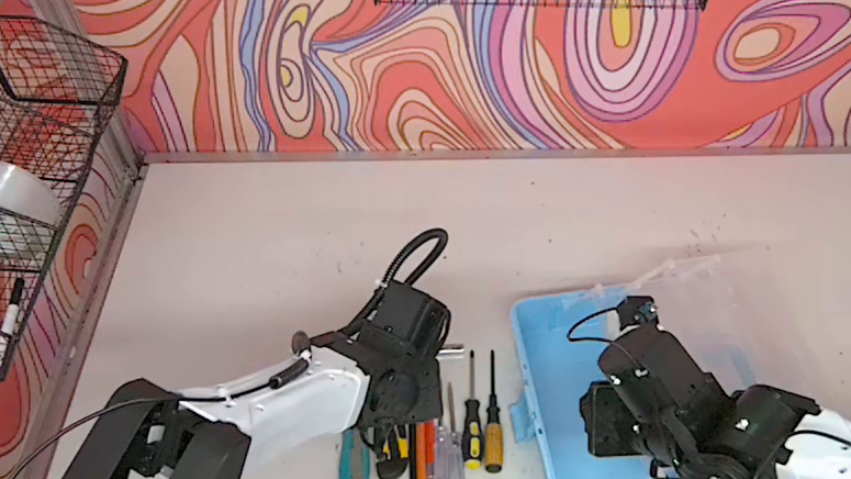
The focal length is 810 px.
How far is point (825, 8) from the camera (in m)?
1.101
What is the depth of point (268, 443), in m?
0.559
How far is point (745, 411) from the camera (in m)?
0.611
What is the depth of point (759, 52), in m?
1.151
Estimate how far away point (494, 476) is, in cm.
90.9
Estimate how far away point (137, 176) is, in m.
1.240
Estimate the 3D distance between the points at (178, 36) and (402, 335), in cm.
62.8
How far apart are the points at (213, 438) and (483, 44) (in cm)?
78.2
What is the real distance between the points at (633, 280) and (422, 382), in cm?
28.9
